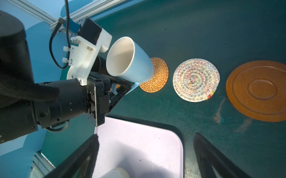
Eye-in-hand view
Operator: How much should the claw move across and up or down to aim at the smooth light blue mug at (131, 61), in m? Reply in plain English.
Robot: The in-plane displacement between the gripper axis and the smooth light blue mug at (131, 61) amounts to 0.019 m to the left and 0.036 m up.
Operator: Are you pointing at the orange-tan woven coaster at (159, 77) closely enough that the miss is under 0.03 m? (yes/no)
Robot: No.
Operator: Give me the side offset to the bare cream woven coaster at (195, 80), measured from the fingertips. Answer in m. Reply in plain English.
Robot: The lateral move that lines the hand up with the bare cream woven coaster at (195, 80) is 0.135 m to the right.
